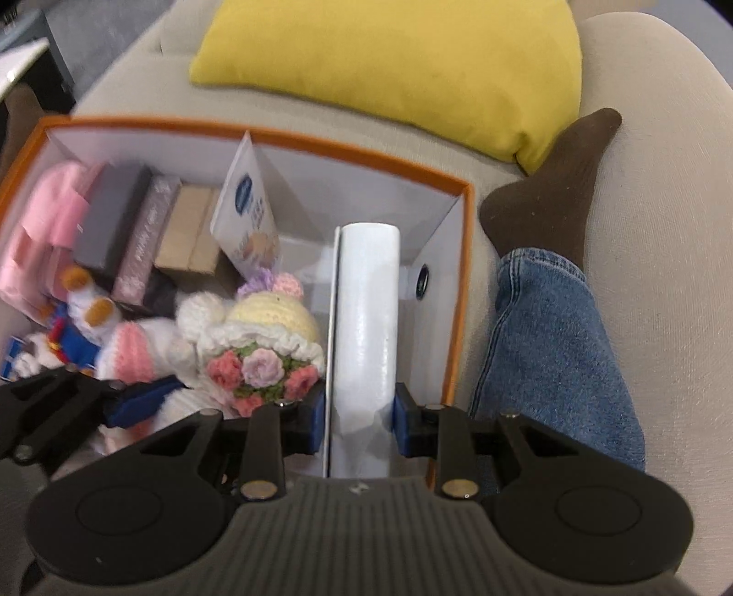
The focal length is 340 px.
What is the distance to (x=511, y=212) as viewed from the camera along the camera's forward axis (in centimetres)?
29.2

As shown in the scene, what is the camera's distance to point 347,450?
12.1 centimetres

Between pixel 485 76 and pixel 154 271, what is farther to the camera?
pixel 485 76

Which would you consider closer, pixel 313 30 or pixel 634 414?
pixel 634 414

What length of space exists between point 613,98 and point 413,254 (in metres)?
0.33

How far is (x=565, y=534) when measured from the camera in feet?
0.14

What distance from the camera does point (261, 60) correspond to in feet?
0.86

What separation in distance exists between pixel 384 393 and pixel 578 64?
16.08 inches

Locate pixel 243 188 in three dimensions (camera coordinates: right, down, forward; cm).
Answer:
(-6.1, -6.5, 16.6)

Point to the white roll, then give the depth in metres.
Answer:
[366, 321], 0.123 metres

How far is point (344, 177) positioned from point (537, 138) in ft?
0.80

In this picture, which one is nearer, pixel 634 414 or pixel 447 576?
pixel 447 576

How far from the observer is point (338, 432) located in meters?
0.12

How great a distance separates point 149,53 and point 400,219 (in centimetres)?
49.9

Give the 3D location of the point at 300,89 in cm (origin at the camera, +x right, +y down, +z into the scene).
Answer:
(-6.0, -22.0, 28.9)

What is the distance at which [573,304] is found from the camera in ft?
0.76

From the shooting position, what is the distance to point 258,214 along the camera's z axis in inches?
7.49

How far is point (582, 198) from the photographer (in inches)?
10.43
